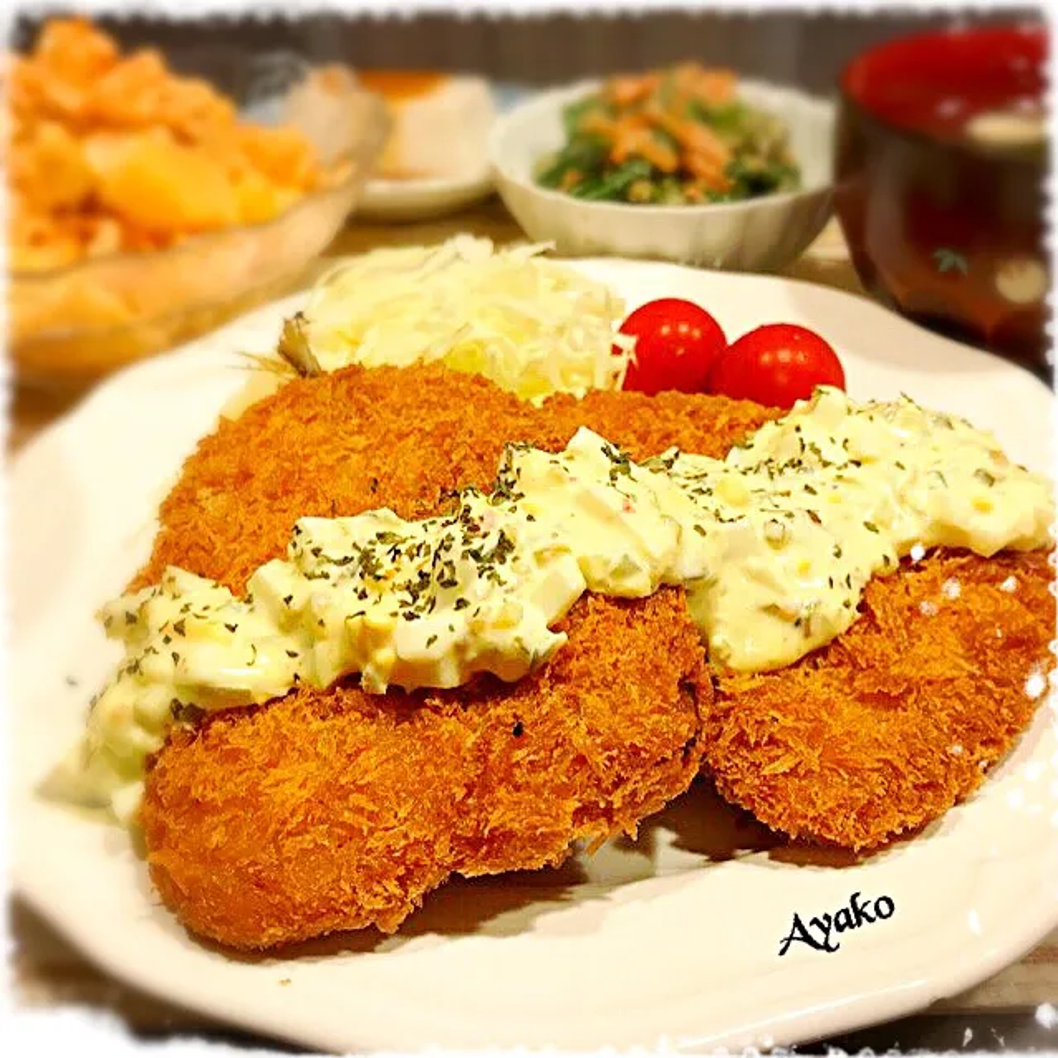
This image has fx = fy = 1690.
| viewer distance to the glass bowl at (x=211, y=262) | 45.9 centimeters. |
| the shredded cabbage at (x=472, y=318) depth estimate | 47.0 centimeters. |
